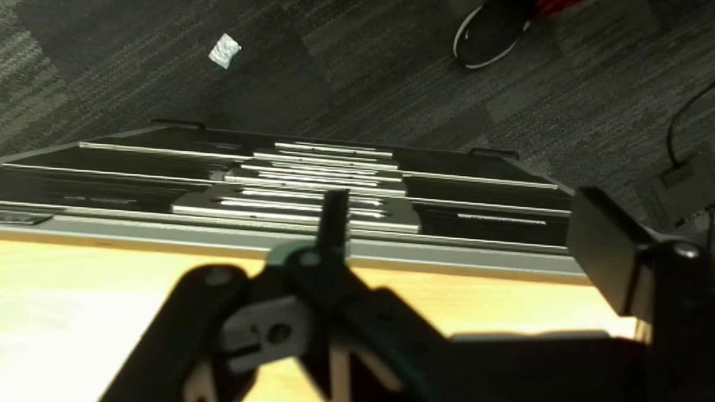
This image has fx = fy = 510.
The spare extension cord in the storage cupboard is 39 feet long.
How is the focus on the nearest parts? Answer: Blurry, out of focus
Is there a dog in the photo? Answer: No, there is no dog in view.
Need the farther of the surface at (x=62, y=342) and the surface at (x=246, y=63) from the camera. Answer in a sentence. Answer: The surface at (x=246, y=63) is the more distant one.
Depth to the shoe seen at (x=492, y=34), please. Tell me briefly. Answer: 43.8 inches, roughly.
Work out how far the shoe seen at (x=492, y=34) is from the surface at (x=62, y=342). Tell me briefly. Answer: About 39.8 inches, straight-line.
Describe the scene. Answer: A blurry dark gripper is in the foreground above a bright, yellowish wooden surface. Beyond its edge is a row of black panels with shiny metallic strips, above a dark patterned carpet. A small pale scrap, part of a dark shoe and a black cable are also on the floor.
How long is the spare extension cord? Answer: 39 feet
